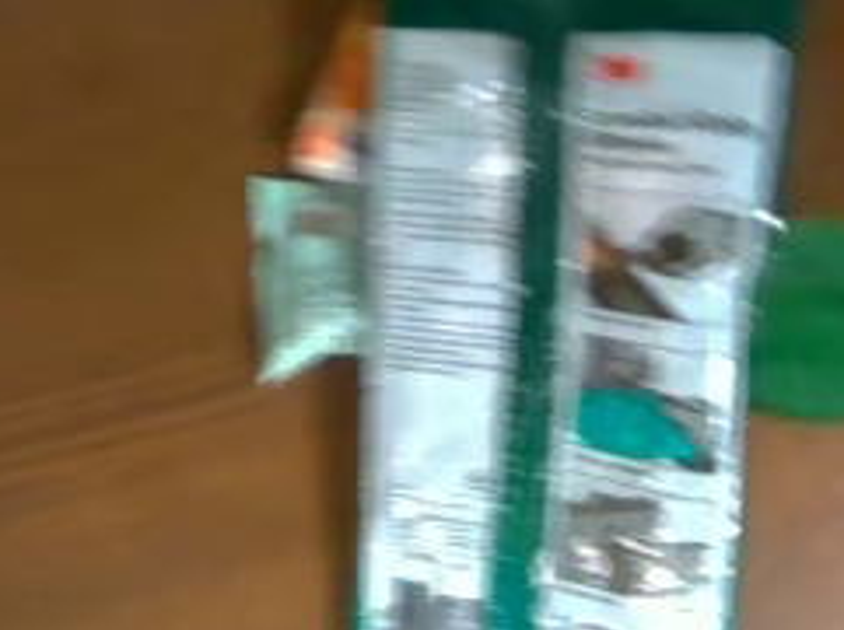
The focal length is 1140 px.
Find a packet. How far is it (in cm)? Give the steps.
Location: (586, 40)
Opposite edges: (376, 307), (745, 349)
Size in the image = √((745 − 376)² + (349 − 307)²) = 371 px
Physical size ≈ 12.8 cm
Distance = focal length × physical size / size in the image = 1140 × 12.8 / 371 = 39.3 cm
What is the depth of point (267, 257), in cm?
47.3
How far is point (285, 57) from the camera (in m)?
0.481
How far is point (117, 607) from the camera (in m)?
0.470
